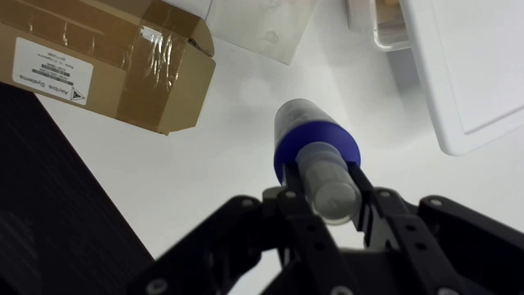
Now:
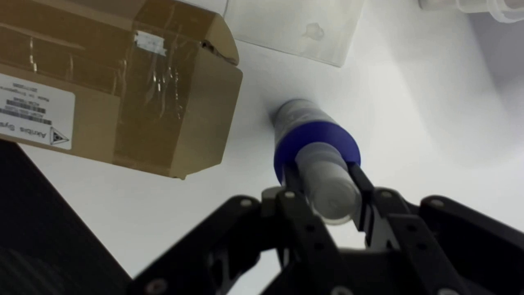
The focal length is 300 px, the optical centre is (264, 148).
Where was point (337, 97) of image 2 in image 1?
[285, 87]
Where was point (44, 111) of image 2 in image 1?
[68, 75]
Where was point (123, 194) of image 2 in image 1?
[117, 145]
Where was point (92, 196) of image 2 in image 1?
[92, 144]
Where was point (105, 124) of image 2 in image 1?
[113, 89]
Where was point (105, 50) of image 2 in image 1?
[119, 37]
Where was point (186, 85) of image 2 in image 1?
[175, 67]
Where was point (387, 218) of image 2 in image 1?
on the gripper
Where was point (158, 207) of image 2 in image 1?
[143, 157]
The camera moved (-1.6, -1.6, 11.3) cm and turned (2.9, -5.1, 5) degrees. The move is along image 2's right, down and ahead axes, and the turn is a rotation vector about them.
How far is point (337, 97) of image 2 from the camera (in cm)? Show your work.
Match in image 1: (285, 87)
Lens distortion: small
With the camera's turn undone = (285, 87) rotated by (-2.9, 5.1, -5) degrees = (307, 99)
Shift in x = 307 − 337 = -30 px
Pixels from centre = 307 − 264 = 43 px
Depth = (focal length × move right − pixels from centre × move ahead) / shift = (300 × (-1.6) − 43 × 11.3) / (-30) = (-480 − 485.9) / (-30) = -965.9 / (-30) = 32.2 cm
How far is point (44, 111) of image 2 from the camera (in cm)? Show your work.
Match in image 1: (68, 75)
Lens distortion: small
With the camera's turn undone = (68, 75) rotated by (-2.9, 5.1, -5) degrees = (101, 109)
Shift in x = 101 − 44 = 57 px
Pixels from centre = 101 − 264 = -163 px
Depth = (focal length × move right − pixels from centre × move ahead) / shift = (300 × (-1.6) − (-163) × 11.3) / 57 = (-480 − (-1841.9)) / 57 = 1361.9 / 57 = 23.9 cm
